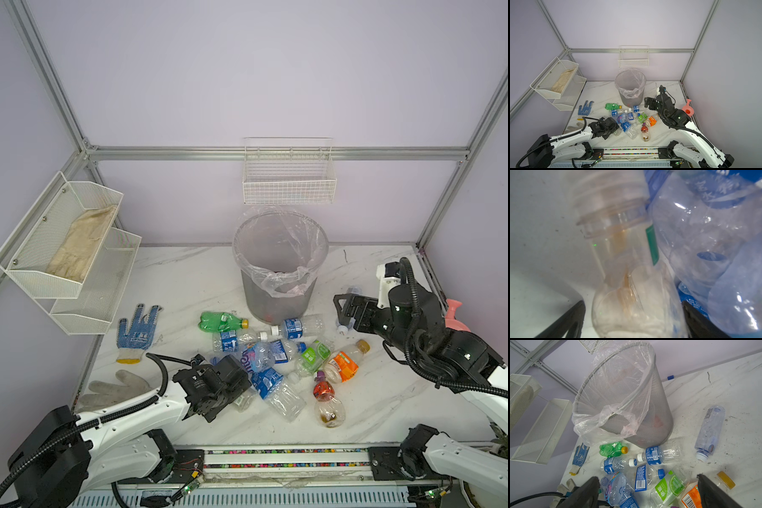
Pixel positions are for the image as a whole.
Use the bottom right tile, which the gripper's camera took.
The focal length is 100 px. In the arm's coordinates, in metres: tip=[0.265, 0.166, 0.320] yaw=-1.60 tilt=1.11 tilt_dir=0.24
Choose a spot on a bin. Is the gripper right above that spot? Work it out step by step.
Bin: pixel (652, 420)
Where the gripper would land: (690, 488)
Error right in the image ≈ -0.047 m
Error up in the image ≈ 0.155 m
Image right, in the arm's axes = (cos(yaw), sin(yaw)) = (cos(-1.60), sin(-1.60)) = (-0.029, -1.000)
Image up, in the arm's axes = (-sin(yaw), cos(yaw)) = (1.000, -0.029)
Move = error right · image right + error up · image up = -0.047 · (-0.029, -1.000) + 0.155 · (1.000, -0.029) = (0.156, 0.043) m
Goal = tip + move = (0.265, 0.166) + (0.156, 0.043) = (0.421, 0.209) m
Distance to move = √(0.156² + 0.043²) = 0.162 m
Lined up (within 0.02 m)? 0.162 ≥ 0.02, so no
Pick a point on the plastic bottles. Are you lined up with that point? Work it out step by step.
Plastic bottles: pixel (660, 454)
Where the gripper would land: (690, 488)
Error right in the image ≈ -0.070 m
Error up in the image ≈ 0.093 m
Image right, in the arm's axes = (cos(yaw), sin(yaw)) = (cos(-1.60), sin(-1.60)) = (-0.029, -1.000)
Image up, in the arm's axes = (-sin(yaw), cos(yaw)) = (1.000, -0.029)
Move = error right · image right + error up · image up = -0.070 · (-0.029, -1.000) + 0.093 · (1.000, -0.029) = (0.095, 0.067) m
Goal = tip + move = (0.265, 0.166) + (0.095, 0.067) = (0.360, 0.233) m
Distance to move = √(0.095² + 0.067²) = 0.116 m
Lined up (within 0.02 m)? 0.116 ≥ 0.02, so no
